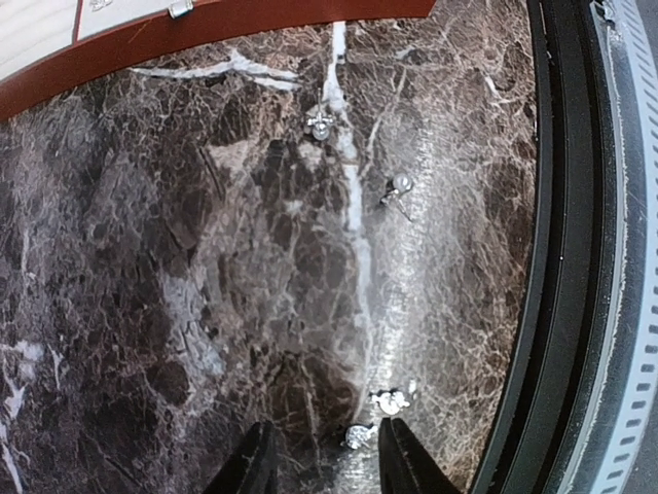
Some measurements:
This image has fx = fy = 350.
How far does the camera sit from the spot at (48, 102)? 4.6 inches
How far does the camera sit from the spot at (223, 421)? 4.5 inches
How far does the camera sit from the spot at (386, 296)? 4.8 inches
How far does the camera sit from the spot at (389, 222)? 4.9 inches
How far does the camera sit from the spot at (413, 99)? 5.1 inches
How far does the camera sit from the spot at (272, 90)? 4.9 inches
